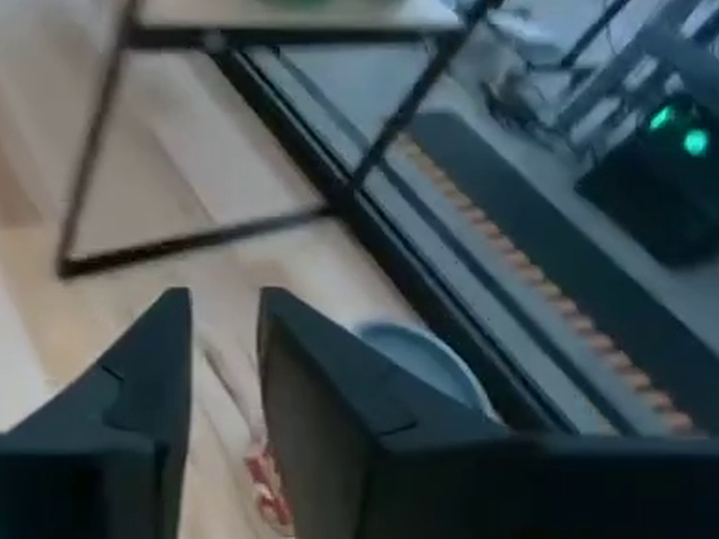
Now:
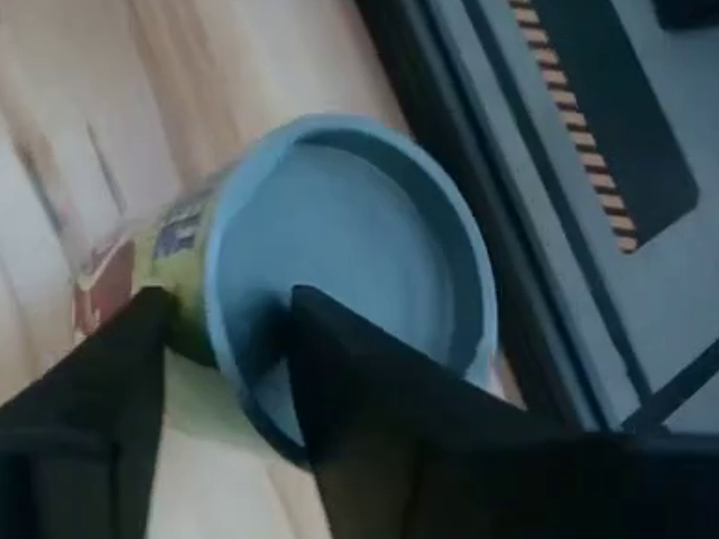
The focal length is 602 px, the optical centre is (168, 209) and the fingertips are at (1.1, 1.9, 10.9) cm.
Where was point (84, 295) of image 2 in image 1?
[258, 460]
